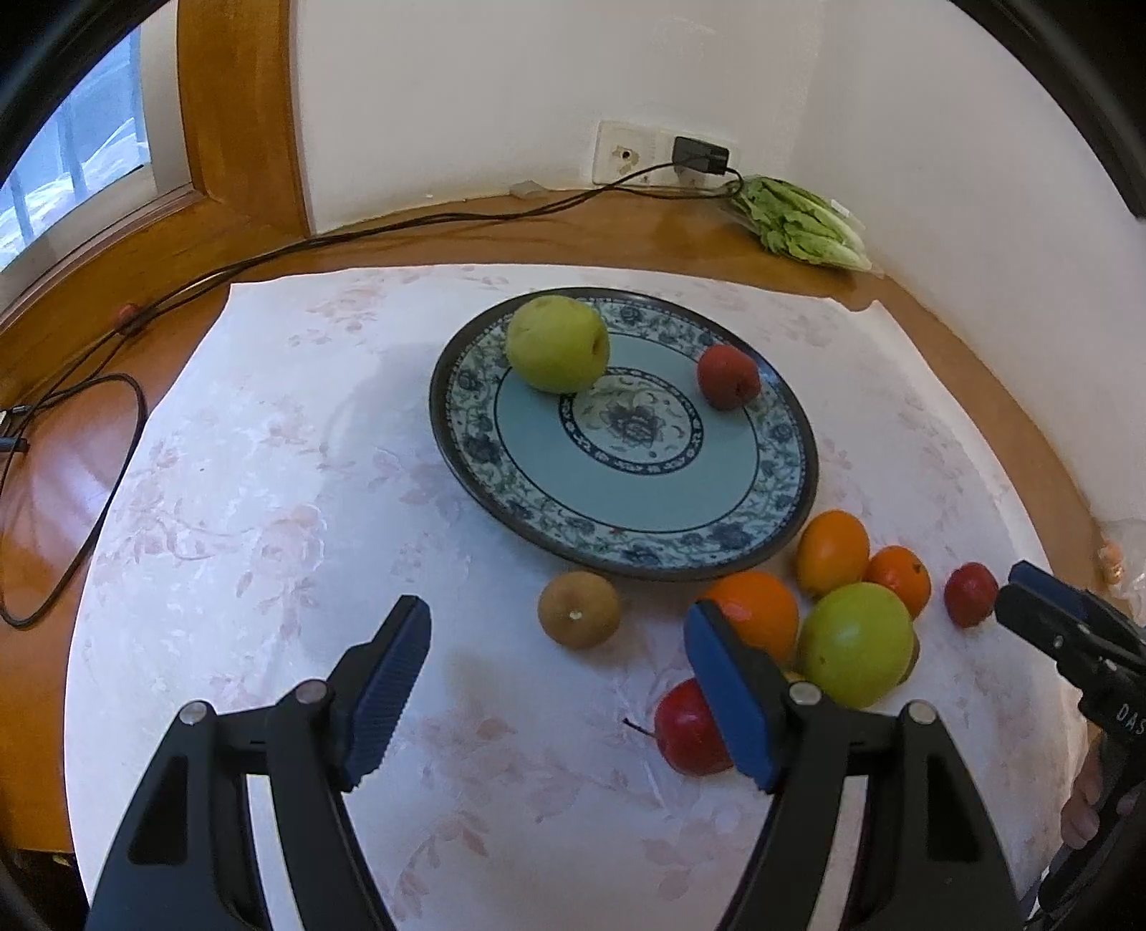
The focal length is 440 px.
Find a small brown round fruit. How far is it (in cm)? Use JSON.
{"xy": [579, 606], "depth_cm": 12.4}
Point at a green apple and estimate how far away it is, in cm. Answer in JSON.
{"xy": [555, 337], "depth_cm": 16.6}
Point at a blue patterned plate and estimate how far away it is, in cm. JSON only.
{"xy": [627, 476], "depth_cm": 17.4}
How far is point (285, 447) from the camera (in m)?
0.17
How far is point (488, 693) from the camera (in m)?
0.12
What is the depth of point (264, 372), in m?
0.19
